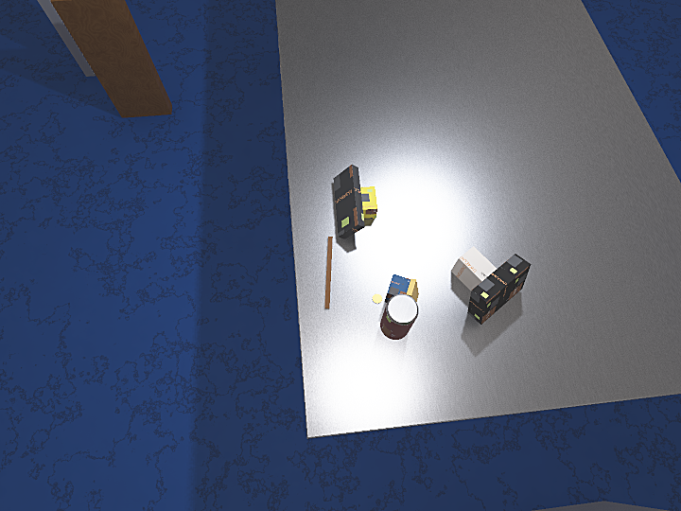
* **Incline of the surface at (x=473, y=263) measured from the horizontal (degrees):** 1 deg
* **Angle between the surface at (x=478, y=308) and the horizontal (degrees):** 90 deg
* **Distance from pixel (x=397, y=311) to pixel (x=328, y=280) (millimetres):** 215 millimeters
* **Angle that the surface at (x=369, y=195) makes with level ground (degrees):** 0 deg
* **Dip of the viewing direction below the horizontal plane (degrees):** 64 deg
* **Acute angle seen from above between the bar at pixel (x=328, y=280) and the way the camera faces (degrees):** 0 deg
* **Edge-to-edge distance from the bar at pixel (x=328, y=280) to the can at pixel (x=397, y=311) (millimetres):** 119 millimeters
